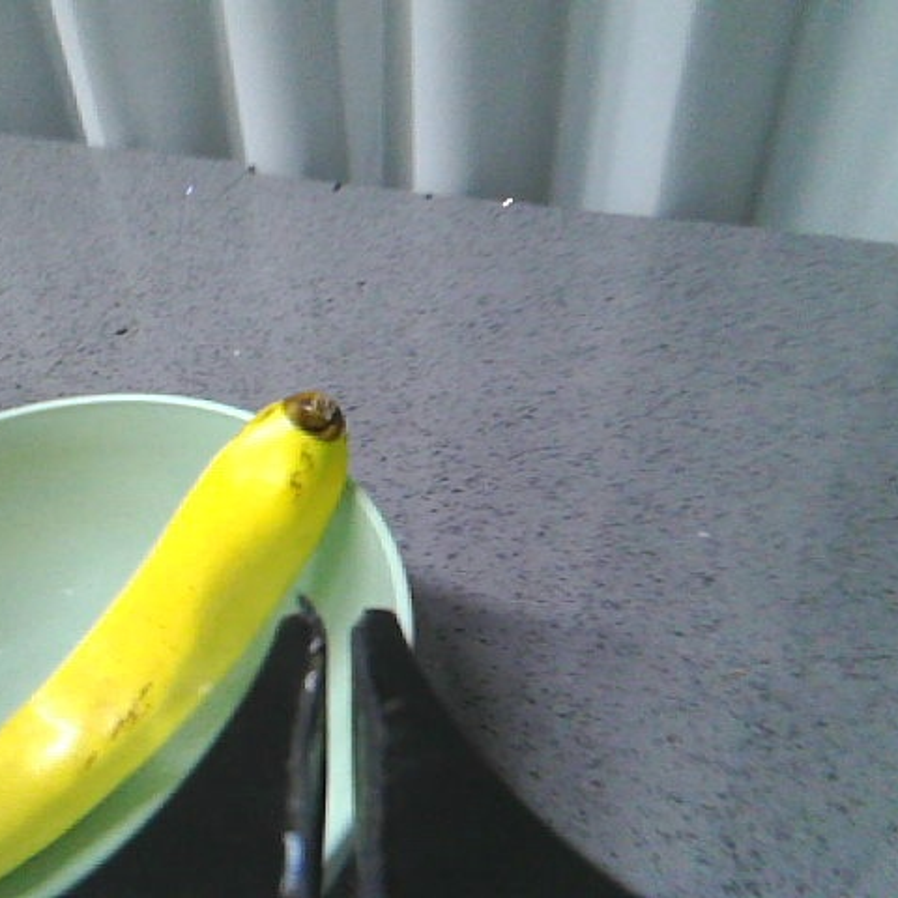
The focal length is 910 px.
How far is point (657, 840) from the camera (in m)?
0.276
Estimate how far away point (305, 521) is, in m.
0.255
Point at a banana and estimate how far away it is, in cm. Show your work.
Location: (214, 579)
Edges: (77, 645), (174, 731)
Span in pixels = sqrt((174 - 77)^2 + (731 - 645)^2) = 130 px
Physical span: about 3.8 cm
Distance from the camera = focal length * physical span / span in pixels = 910 * 3.8 / 130 = 26.6 cm
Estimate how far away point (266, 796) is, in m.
0.074
